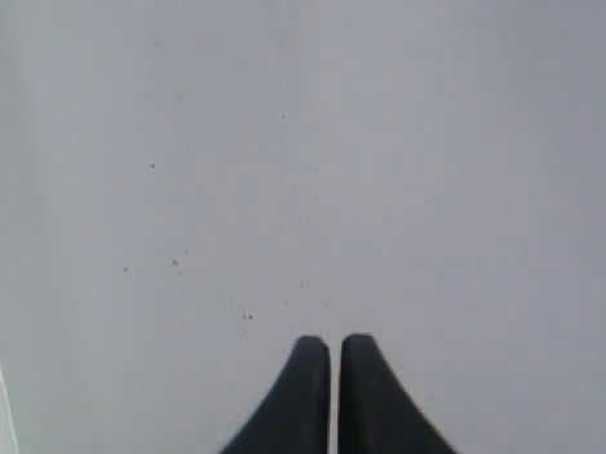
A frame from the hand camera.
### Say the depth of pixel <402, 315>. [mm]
~784 mm

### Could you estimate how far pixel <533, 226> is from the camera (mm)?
~691 mm

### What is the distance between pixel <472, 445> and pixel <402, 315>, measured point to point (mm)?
~174 mm

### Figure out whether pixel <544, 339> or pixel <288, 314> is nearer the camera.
Pixel <544, 339>

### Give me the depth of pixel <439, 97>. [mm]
~714 mm

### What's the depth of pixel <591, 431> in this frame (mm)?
~702 mm

